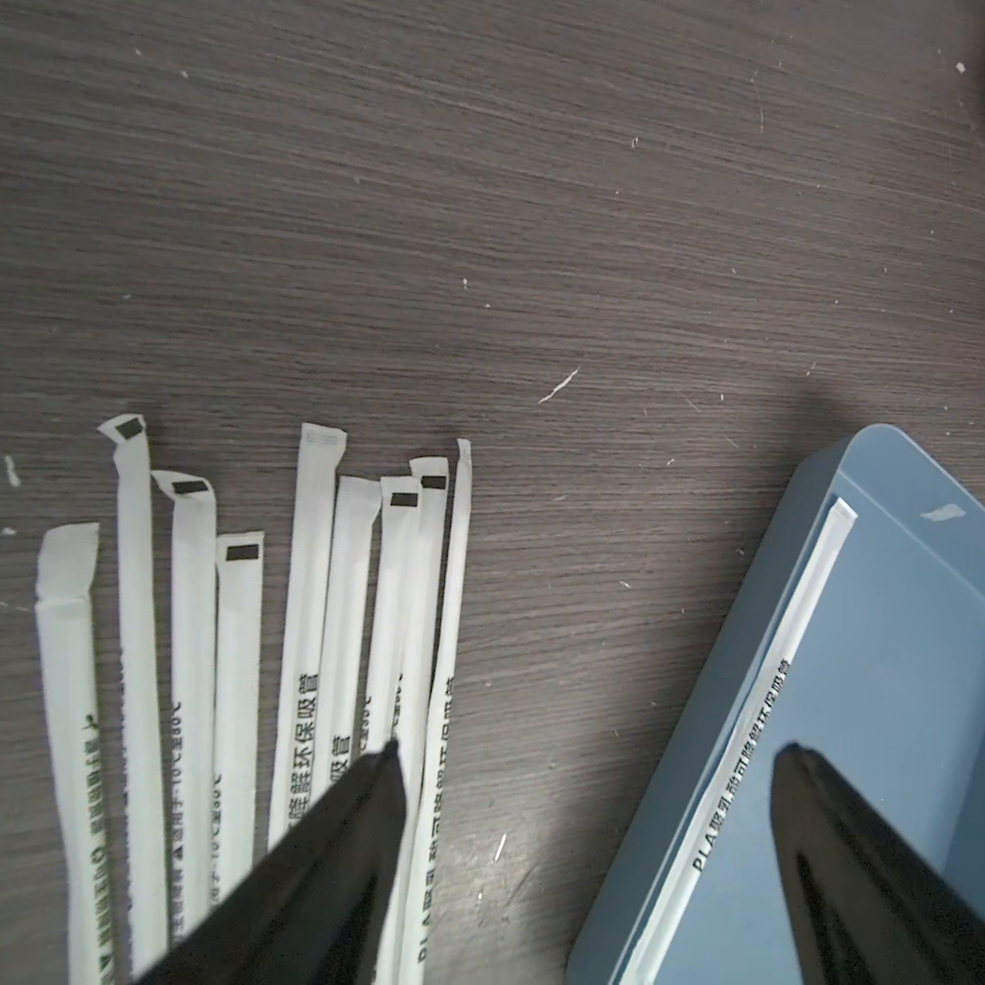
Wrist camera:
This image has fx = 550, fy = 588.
Q: How far to the side of the end effector does the blue-grey storage box at column 943, row 682 lie?
A: 19.3 cm right
Q: Teleop check — nudging the hand 31 cm forward, would it still be short of the blue-grey storage box at column 943, row 682?
A: Nope
